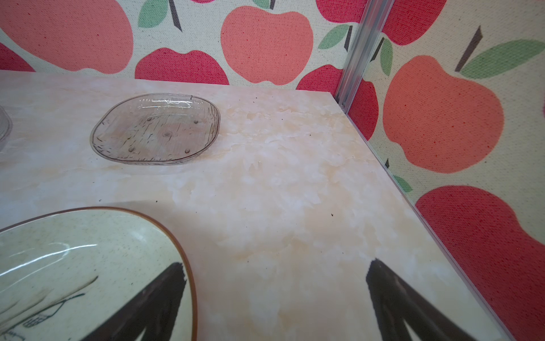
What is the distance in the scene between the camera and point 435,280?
18.5cm

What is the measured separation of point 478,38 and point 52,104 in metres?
0.58

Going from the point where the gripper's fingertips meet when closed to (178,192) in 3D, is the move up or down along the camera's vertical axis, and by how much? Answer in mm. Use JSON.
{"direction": "up", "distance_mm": 20}

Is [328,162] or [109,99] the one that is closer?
[328,162]

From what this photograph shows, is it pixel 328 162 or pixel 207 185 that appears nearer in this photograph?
pixel 207 185

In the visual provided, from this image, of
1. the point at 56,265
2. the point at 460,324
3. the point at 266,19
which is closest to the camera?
the point at 56,265

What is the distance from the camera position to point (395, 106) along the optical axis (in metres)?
0.35

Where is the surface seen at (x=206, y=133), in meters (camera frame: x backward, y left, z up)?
(-0.279, 0.101, 0.039)

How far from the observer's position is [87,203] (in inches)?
7.32

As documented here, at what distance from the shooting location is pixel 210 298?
14.6 cm

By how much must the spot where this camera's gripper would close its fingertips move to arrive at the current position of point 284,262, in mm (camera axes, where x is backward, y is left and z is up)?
(-80, -9, -35)

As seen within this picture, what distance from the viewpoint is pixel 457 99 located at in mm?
250

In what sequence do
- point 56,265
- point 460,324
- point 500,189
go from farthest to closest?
1. point 500,189
2. point 460,324
3. point 56,265

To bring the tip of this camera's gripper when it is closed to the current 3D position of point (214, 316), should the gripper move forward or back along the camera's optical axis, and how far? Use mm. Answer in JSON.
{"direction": "forward", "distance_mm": 44}

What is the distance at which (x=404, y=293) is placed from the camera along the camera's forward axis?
69 millimetres

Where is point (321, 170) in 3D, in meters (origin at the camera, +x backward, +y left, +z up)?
(-0.266, -0.064, -0.010)

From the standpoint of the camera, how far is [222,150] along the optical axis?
26.4 cm

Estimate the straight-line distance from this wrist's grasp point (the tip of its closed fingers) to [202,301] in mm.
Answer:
88

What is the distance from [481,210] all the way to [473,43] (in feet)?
0.62

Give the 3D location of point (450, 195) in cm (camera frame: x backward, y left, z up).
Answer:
(-26.0, -24.0, -4.2)

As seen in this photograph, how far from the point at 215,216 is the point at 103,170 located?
141mm

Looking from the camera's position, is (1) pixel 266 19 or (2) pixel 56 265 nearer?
(2) pixel 56 265

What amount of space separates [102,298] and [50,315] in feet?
0.09

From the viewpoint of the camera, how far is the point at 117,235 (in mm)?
152

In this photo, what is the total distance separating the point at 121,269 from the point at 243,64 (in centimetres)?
37.8

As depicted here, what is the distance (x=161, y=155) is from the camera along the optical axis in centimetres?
23.8

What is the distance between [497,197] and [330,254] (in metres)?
0.20
